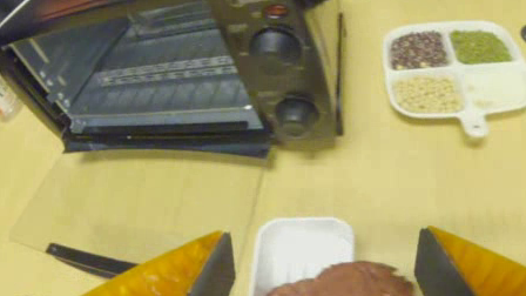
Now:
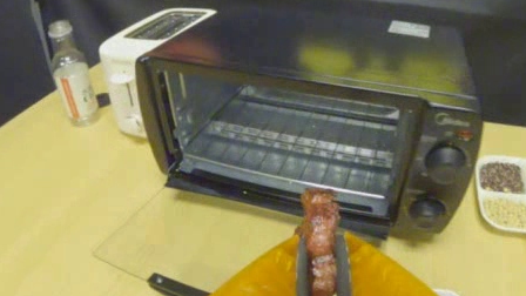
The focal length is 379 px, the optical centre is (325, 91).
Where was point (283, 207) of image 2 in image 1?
[167, 143]
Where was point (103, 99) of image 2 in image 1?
hidden
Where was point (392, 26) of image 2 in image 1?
out of view
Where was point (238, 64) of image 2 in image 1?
[54, 12]
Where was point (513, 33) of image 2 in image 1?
out of view
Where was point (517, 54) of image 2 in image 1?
out of view
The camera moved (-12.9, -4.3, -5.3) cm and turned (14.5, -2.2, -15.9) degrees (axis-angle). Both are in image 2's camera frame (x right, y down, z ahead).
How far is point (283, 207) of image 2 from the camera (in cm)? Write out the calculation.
Same point in image 1: (167, 143)
Lens distortion: too large to triangulate
Estimated depth: about 40.0 cm
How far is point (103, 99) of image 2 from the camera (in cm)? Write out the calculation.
Same point in image 1: hidden, so can't triangulate
Estimated depth: about 64.3 cm
